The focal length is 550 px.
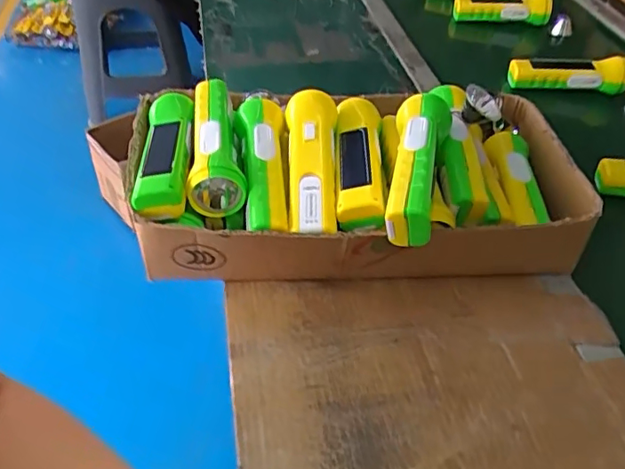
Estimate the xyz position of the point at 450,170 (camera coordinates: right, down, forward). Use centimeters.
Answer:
(13.5, -6.3, 53.5)

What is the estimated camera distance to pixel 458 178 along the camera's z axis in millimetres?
535

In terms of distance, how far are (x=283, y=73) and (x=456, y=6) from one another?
1.264ft

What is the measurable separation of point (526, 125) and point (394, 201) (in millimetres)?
271

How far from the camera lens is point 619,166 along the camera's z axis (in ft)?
2.059

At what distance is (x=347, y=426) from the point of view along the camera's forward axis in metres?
0.413

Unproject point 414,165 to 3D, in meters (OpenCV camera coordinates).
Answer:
(0.086, -0.058, 0.459)

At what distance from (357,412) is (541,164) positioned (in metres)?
0.334

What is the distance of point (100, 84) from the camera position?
1.746 metres

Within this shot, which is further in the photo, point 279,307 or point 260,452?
point 279,307

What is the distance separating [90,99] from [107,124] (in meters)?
0.436

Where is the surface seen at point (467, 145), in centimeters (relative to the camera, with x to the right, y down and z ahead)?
(15.7, -9.0, 55.5)

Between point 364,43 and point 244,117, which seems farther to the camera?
point 364,43

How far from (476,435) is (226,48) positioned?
69.1cm

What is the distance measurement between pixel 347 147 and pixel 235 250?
0.602ft

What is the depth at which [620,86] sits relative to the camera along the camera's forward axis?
0.821m

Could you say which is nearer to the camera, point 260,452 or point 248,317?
point 260,452

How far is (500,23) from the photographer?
102.1 cm

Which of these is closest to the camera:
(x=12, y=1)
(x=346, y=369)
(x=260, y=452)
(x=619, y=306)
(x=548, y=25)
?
(x=260, y=452)

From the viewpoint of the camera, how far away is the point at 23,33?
83.15 inches

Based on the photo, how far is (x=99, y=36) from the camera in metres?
1.709

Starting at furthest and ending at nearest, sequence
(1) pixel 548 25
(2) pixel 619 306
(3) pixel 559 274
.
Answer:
1. (1) pixel 548 25
2. (2) pixel 619 306
3. (3) pixel 559 274

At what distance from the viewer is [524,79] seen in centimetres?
81.3
